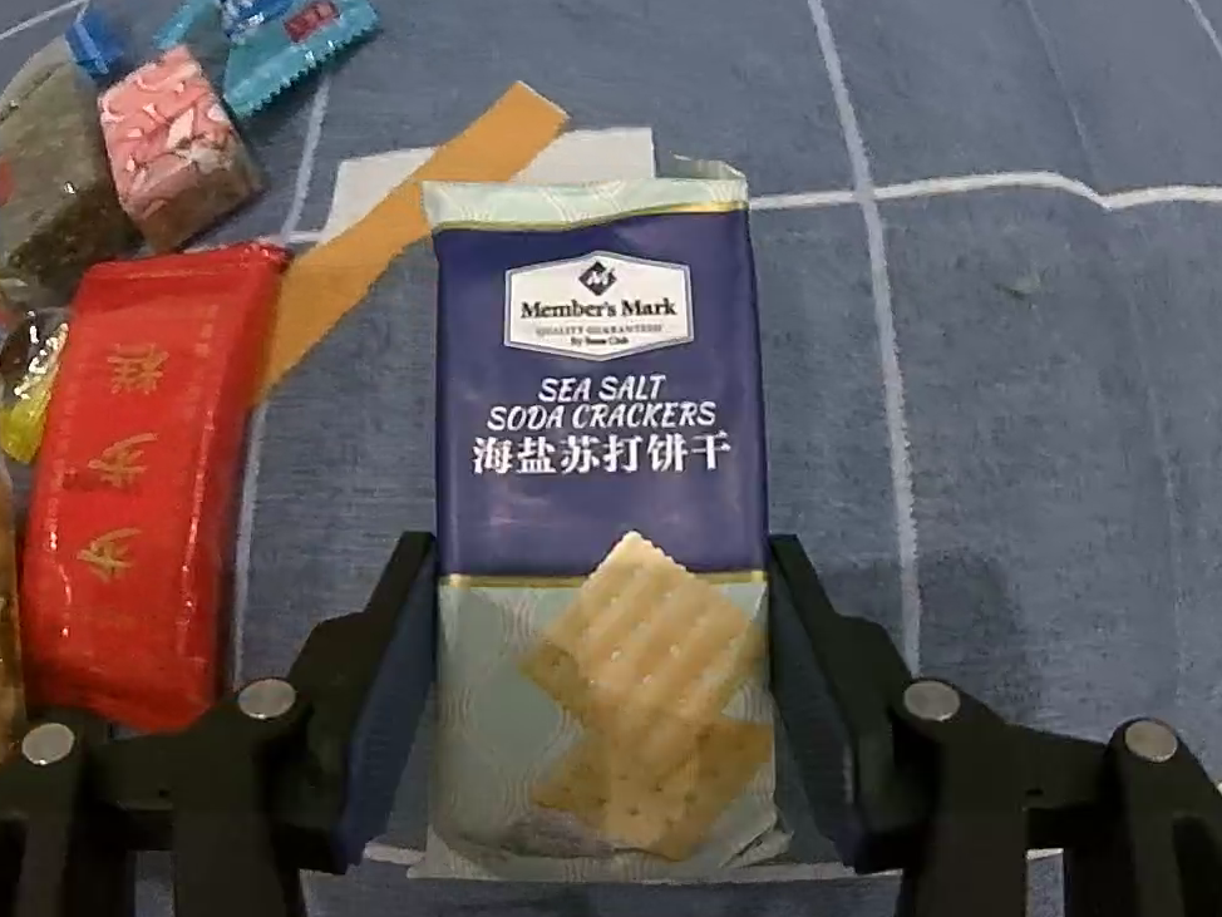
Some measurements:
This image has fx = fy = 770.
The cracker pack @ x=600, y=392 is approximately 4.9 centimeters in width.
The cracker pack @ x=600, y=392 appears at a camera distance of 11.8 centimeters.
